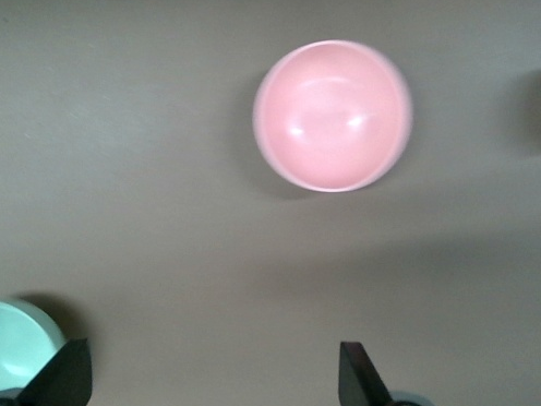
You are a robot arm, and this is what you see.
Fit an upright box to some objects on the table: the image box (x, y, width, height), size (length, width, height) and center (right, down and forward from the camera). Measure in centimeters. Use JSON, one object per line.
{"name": "pink bowl", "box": [253, 40, 159, 152], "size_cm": [13.9, 13.3, 4.9], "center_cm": [5.7, -8.2, 41.3]}

